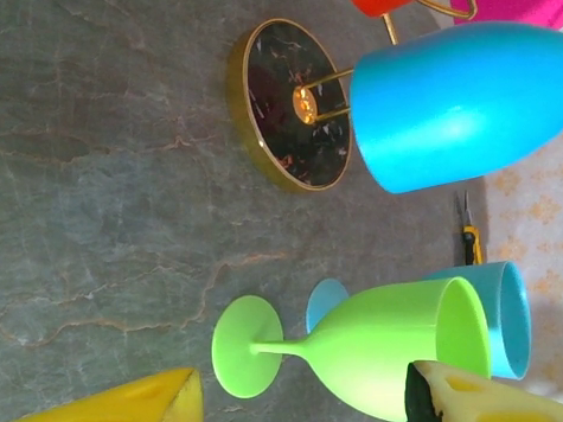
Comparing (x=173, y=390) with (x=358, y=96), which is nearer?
(x=173, y=390)

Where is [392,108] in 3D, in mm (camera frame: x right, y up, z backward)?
(55, 50, -226)

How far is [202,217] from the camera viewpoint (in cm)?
33.7

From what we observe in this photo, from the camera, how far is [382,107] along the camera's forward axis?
22.9 cm

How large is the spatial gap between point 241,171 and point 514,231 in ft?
2.242

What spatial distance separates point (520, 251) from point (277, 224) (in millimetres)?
631

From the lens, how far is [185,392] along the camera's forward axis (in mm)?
81

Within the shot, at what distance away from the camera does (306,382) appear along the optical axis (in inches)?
15.67

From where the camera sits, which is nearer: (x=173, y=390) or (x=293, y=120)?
(x=173, y=390)

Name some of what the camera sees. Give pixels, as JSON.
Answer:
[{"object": "green glass", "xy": [379, 344]}]

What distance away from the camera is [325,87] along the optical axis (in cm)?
45.1

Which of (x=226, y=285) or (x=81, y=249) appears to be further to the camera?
(x=226, y=285)

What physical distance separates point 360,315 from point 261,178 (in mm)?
169

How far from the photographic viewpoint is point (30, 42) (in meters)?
0.261

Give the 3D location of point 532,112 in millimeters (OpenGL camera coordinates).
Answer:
(111, 44, -200)

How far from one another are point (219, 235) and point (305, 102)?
5.97 inches

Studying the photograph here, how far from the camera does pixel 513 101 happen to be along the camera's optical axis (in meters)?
0.200

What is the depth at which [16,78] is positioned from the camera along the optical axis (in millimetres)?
253
